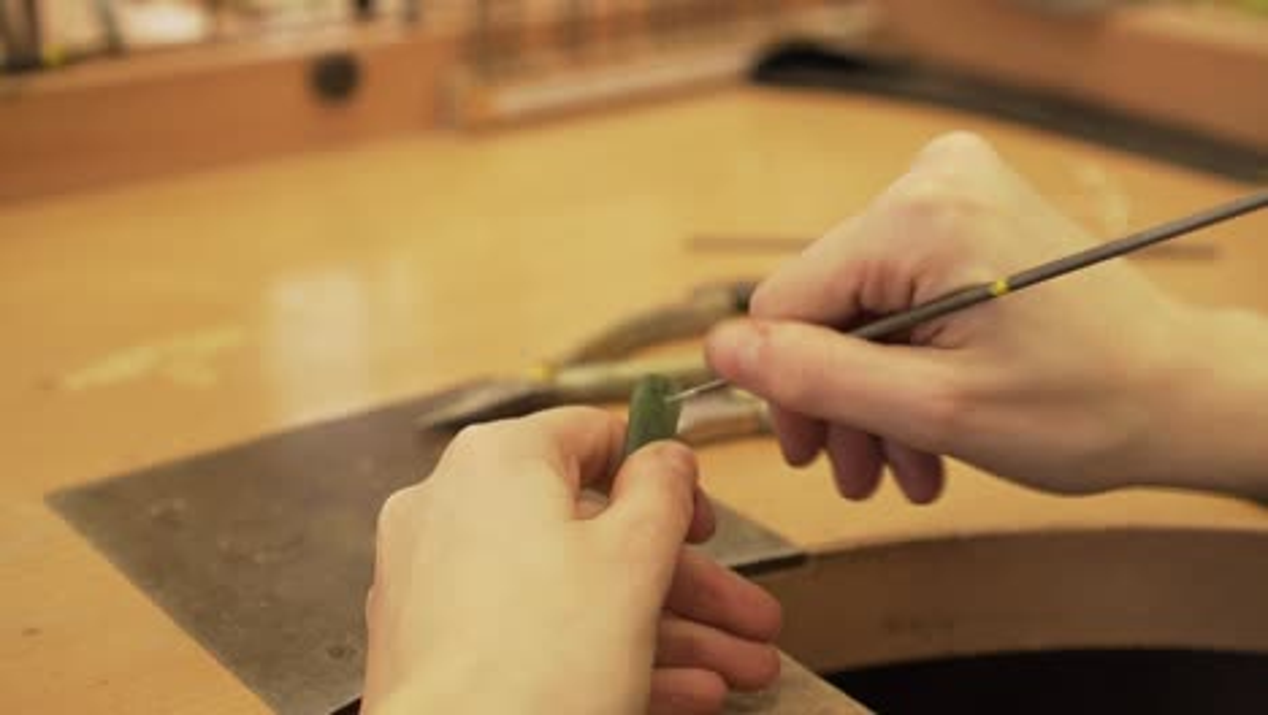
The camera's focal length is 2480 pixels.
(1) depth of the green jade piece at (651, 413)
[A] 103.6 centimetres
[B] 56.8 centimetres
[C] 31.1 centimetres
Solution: B
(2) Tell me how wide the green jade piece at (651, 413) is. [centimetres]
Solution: 1.1 centimetres
